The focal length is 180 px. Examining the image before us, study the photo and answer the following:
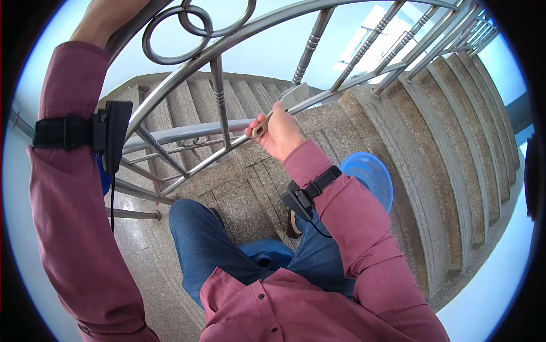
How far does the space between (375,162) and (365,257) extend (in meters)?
0.649

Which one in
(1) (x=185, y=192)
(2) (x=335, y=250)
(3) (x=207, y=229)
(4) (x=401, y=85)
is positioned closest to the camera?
(2) (x=335, y=250)

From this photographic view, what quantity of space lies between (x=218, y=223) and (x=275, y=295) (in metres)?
0.274

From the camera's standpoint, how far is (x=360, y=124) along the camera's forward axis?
2.730ft

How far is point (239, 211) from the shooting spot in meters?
0.952

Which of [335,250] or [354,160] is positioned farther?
[354,160]

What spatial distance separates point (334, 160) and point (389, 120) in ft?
1.406

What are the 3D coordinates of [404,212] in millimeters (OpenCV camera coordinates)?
(729, 195, 751)

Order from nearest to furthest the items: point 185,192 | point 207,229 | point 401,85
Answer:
point 207,229 < point 401,85 < point 185,192

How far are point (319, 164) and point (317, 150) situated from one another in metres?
0.026

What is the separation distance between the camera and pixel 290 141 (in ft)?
1.035

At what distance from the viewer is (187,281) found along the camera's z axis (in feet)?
1.257

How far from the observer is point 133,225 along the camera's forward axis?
1201mm

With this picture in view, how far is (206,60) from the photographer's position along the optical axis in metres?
0.229

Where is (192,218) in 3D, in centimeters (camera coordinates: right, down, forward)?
(-21.1, 11.1, 42.0)

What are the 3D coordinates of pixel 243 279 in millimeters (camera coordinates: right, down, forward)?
(-73, 264, 393)

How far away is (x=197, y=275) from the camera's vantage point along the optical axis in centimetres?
37.3

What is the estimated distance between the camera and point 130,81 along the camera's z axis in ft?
4.460

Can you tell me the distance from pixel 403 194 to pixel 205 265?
0.932m

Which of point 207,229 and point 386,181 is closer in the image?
point 207,229

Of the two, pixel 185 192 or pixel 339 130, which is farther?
pixel 185 192

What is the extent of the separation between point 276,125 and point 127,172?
1.793m

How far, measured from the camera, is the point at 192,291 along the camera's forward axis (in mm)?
377
